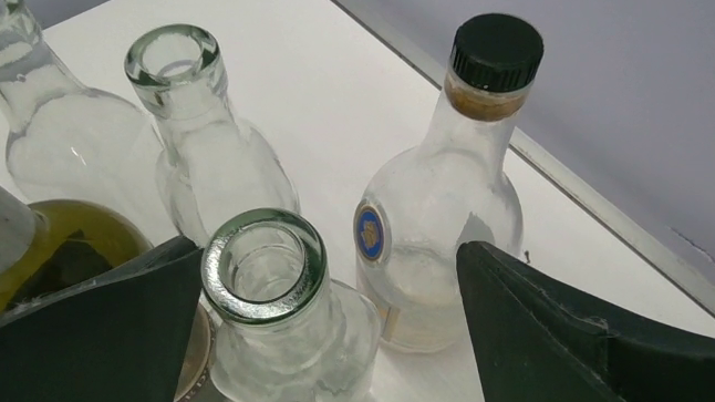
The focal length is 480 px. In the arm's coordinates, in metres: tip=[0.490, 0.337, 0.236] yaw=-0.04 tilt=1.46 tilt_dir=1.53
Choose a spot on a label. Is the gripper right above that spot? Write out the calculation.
Label: at (369, 223)
Where the gripper would land: (338, 392)
Error right in the picture ≈ 0.017 m
Error up in the picture ≈ 0.055 m
Picture right, in the arm's axes = (cos(yaw), sin(yaw)) = (cos(-0.04), sin(-0.04)) = (0.999, -0.040)
Picture up, in the arm's axes = (-sin(yaw), cos(yaw)) = (0.040, 0.999)
Move = error right × picture right + error up × picture up = 0.017 × (0.999, -0.040) + 0.055 × (0.040, 0.999) = (0.019, 0.054) m
Target = tip + move = (0.490, 0.337) + (0.019, 0.054) = (0.509, 0.391) m
Length of the move = √(0.019² + 0.054²) = 0.057 m
Lined up (within 0.02 m)? 0.057 ≥ 0.02, so no
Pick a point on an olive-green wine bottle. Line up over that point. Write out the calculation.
Olive-green wine bottle: at (13, 250)
Where the gripper would land: (338, 392)
Error right in the picture ≈ -0.098 m
Error up in the picture ≈ -0.002 m
Picture right, in the arm's axes = (cos(yaw), sin(yaw)) = (cos(-0.04), sin(-0.04)) = (0.999, -0.040)
Picture up, in the arm's axes = (-sin(yaw), cos(yaw)) = (0.040, 0.999)
Move = error right × picture right + error up × picture up = -0.098 × (0.999, -0.040) + (-0.002) × (0.040, 0.999) = (-0.098, 0.002) m
Target = tip + move = (0.490, 0.337) + (-0.098, 0.002) = (0.392, 0.339) m
Length of the move = √((-0.098)² + 0.002²) = 0.098 m
Lined up already (within 0.02 m)? 0.098 ≥ 0.02, so no
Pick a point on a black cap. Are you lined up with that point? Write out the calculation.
Black cap: at (495, 57)
Where the gripper would land: (338, 392)
Error right in the picture ≈ 0.052 m
Error up in the picture ≈ 0.049 m
Picture right, in the arm's axes = (cos(yaw), sin(yaw)) = (cos(-0.04), sin(-0.04)) = (0.999, -0.040)
Picture up, in the arm's axes = (-sin(yaw), cos(yaw)) = (0.040, 0.999)
Move = error right × picture right + error up × picture up = 0.052 × (0.999, -0.040) + 0.049 × (0.040, 0.999) = (0.054, 0.047) m
Target = tip + move = (0.490, 0.337) + (0.054, 0.047) = (0.544, 0.384) m
Length of the move = √(0.054² + 0.047²) = 0.072 m
Lined up (within 0.02 m)? 0.072 ≥ 0.02, so no
